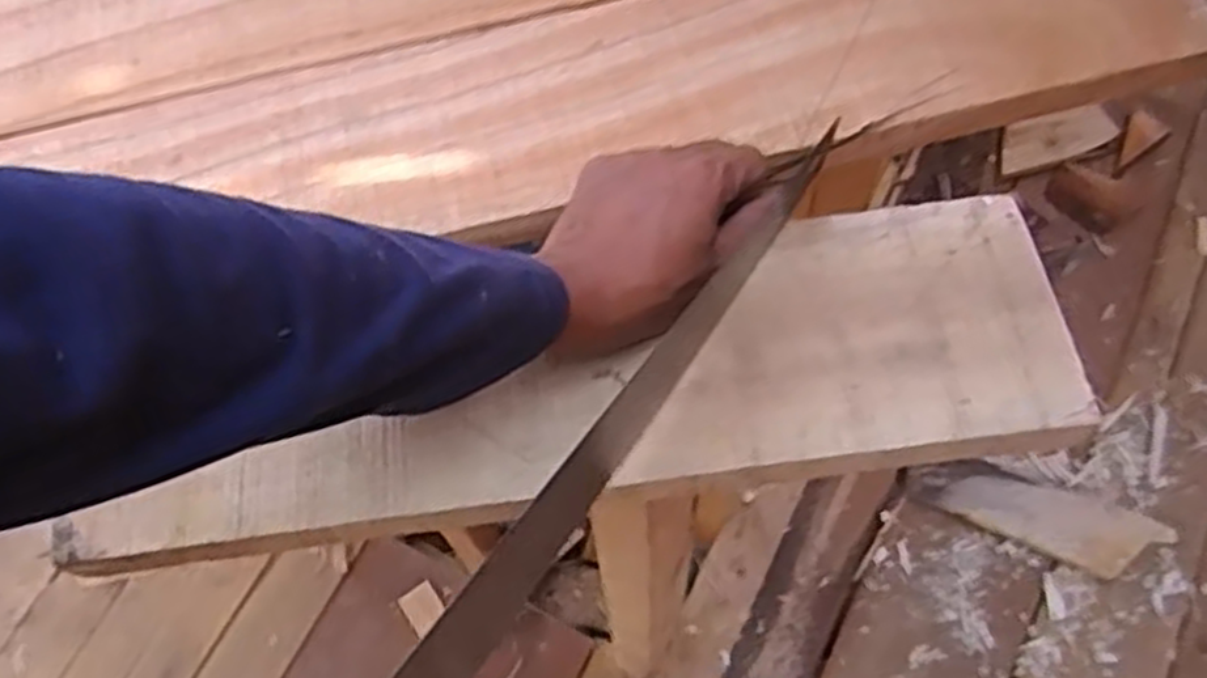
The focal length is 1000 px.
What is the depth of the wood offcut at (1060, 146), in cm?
136.9
